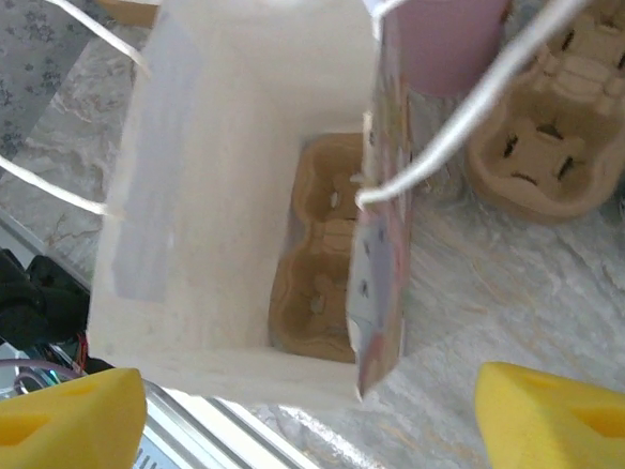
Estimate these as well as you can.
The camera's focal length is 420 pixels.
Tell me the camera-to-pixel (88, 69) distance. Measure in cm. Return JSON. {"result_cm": 59.6}
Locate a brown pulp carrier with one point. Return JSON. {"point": [325, 248]}
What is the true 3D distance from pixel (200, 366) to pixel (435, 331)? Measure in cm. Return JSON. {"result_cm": 25.2}
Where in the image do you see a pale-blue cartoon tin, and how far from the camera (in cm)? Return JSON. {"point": null, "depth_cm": null}
